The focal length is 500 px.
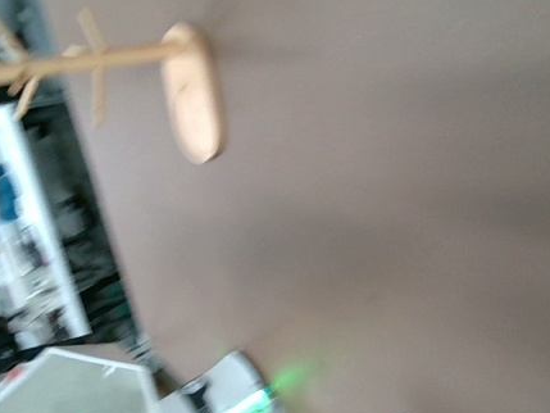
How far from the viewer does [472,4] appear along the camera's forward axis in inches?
16.89

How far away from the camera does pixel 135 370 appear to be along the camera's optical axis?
0.306m

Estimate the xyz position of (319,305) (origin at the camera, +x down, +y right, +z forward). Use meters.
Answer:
(0.149, 0.067, 0.735)

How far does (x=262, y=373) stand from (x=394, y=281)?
0.470m

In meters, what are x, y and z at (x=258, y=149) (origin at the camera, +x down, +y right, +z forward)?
(-0.082, -0.024, 0.737)

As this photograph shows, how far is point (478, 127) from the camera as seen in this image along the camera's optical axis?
455 millimetres

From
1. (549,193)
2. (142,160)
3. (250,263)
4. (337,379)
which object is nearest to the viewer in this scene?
(549,193)

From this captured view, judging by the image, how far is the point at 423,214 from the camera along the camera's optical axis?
532 mm

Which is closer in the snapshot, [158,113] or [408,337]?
[408,337]

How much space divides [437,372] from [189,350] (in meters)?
0.794

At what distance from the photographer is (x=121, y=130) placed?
1142mm

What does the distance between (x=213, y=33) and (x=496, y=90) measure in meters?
0.443

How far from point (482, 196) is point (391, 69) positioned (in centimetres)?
15.7

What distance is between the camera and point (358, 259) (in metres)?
0.635

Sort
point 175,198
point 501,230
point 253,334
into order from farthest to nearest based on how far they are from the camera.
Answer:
point 175,198 → point 253,334 → point 501,230

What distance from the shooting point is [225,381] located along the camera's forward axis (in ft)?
3.477

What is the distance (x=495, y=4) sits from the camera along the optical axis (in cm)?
41.3

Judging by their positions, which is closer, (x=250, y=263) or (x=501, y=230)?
(x=501, y=230)

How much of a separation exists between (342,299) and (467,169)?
282mm

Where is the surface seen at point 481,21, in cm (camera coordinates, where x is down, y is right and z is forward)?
(-15.5, 17.3, 42.7)

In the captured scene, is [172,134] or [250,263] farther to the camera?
[172,134]

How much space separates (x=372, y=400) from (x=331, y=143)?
379mm

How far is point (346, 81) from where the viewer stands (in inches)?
22.19
